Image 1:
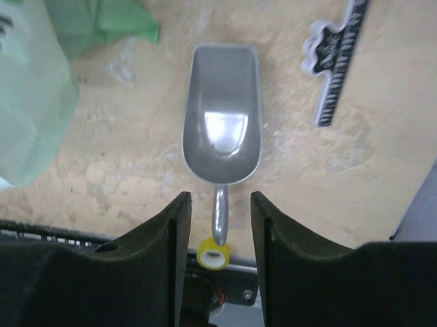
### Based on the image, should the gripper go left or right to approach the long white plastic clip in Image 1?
right

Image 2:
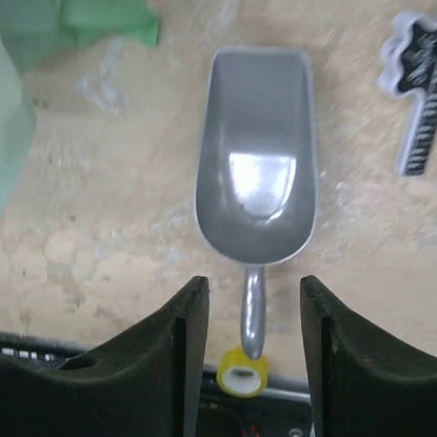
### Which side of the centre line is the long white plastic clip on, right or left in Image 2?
right

